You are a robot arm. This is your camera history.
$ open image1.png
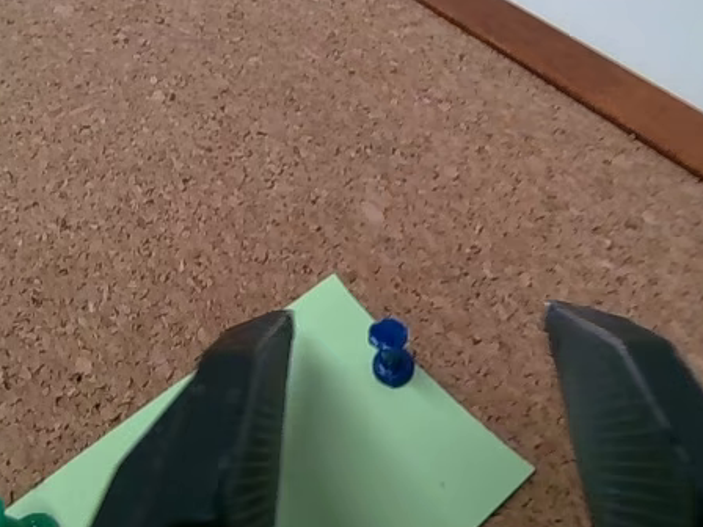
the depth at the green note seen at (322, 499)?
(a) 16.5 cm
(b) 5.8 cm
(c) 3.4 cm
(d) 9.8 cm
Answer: (d) 9.8 cm
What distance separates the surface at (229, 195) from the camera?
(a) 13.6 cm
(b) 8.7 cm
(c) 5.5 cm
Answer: (a) 13.6 cm
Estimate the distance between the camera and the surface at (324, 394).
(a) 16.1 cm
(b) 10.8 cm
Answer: (b) 10.8 cm
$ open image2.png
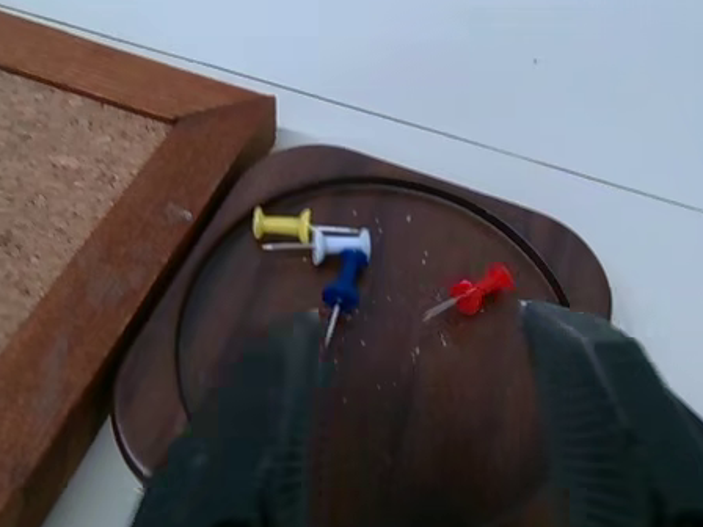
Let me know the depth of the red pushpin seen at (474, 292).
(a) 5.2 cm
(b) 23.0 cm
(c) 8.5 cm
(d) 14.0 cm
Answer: (d) 14.0 cm
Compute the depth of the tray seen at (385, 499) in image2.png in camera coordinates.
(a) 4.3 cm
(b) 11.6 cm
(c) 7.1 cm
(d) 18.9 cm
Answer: (b) 11.6 cm
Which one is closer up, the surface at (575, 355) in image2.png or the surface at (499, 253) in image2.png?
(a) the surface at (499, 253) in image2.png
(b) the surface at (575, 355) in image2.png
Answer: (b) the surface at (575, 355) in image2.png
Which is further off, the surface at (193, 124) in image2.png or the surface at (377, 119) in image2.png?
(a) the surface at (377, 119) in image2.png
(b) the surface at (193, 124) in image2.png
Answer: (a) the surface at (377, 119) in image2.png
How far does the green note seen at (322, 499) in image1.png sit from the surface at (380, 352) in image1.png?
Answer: 2.7 cm
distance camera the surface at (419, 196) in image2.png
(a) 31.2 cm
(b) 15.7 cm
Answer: (b) 15.7 cm
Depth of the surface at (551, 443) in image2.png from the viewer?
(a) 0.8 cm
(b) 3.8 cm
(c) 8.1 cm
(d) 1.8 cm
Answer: (c) 8.1 cm
